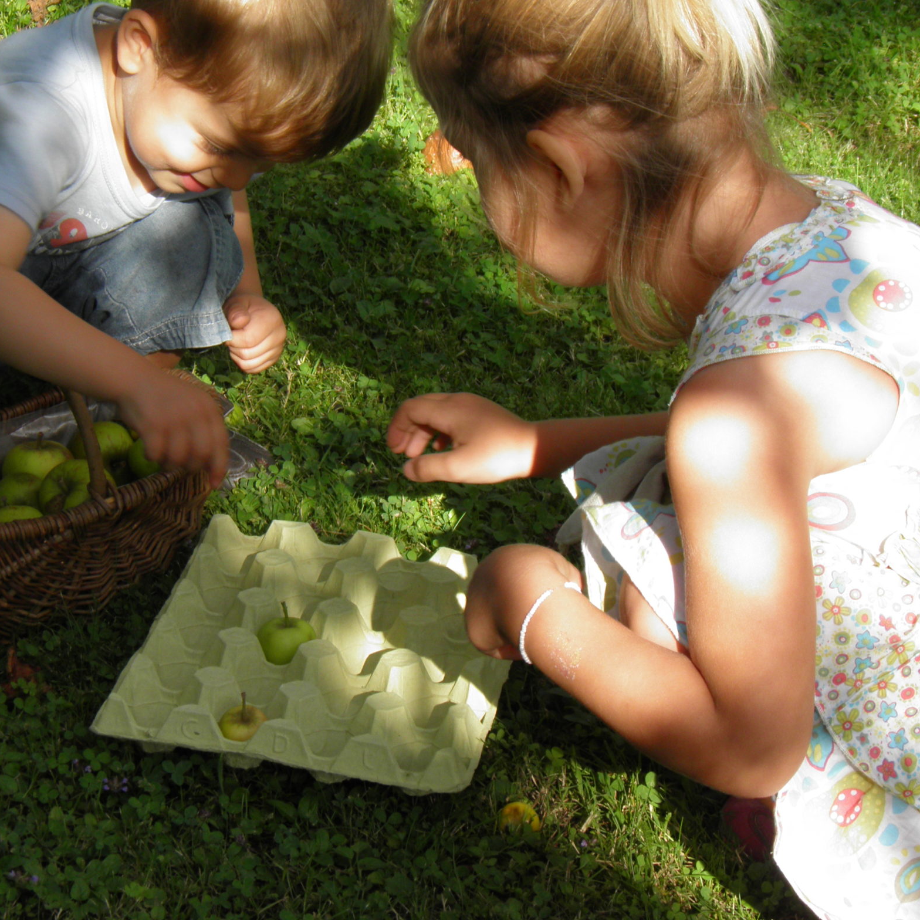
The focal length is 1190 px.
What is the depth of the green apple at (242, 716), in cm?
217.4
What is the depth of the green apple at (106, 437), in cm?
266.2
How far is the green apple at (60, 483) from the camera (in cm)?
247.1
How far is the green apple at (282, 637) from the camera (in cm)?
236.3
